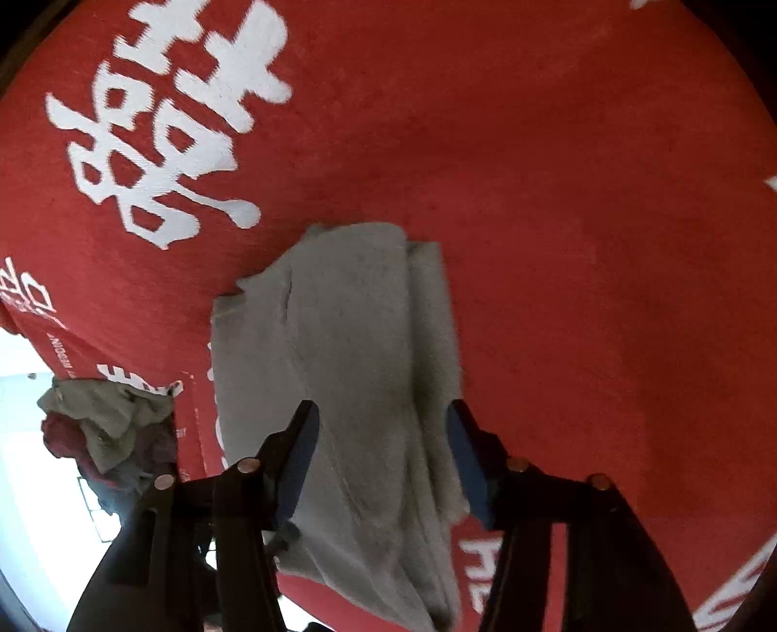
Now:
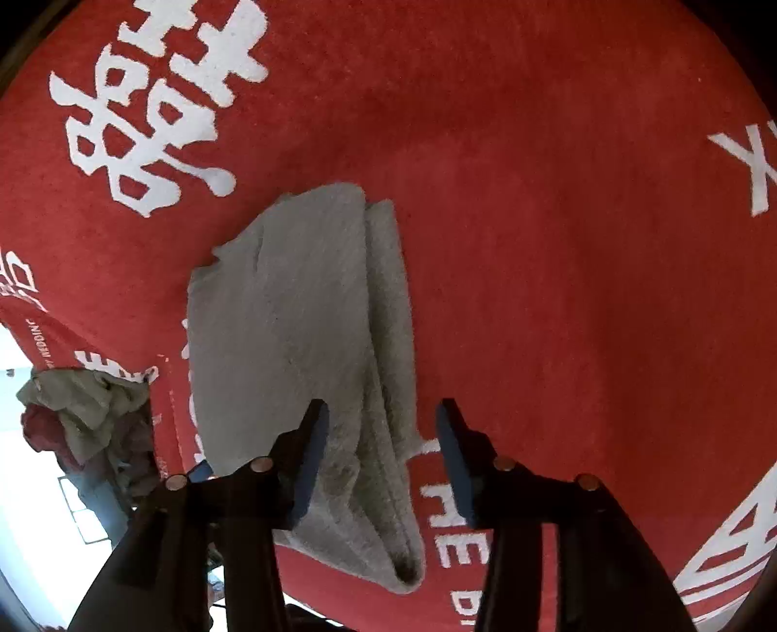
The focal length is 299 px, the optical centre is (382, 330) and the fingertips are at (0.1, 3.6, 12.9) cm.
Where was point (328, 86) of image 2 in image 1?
[364, 106]
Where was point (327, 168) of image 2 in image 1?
[364, 202]
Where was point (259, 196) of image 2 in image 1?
[287, 230]
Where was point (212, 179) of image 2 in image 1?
[234, 211]
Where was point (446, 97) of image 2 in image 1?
[490, 128]
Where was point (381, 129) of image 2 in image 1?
[425, 158]
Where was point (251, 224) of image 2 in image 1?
[279, 258]
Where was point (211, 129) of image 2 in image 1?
[229, 158]
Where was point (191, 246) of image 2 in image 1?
[213, 277]
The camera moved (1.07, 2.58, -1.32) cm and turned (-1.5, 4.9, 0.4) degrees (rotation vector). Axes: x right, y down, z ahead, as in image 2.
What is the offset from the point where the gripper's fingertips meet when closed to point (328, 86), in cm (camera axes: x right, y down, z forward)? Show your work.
In image 1: (364, 106)
Lens distortion: too large to triangulate
Estimated depth ≈ 11.3 cm
Right of the camera ≈ -2.8 cm
Down from the camera ≈ -12.5 cm
Offset = (right, down, depth) - fingertips = (-2.8, -12.5, 11.3) - (0.1, 3.6, 12.9) = (-2.9, -16.1, -1.6) cm
Between the fingers? no
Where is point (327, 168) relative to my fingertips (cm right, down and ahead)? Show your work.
In image 1: (364, 202)
Lens distortion: too large to triangulate
Estimated depth ≈ 17.6 cm
Right of the camera ≈ -3.7 cm
Down from the camera ≈ -10.8 cm
Offset = (right, down, depth) - fingertips = (-3.7, -10.8, 17.6) - (0.1, 3.6, 12.9) = (-3.8, -14.4, 4.7) cm
Between the fingers? no
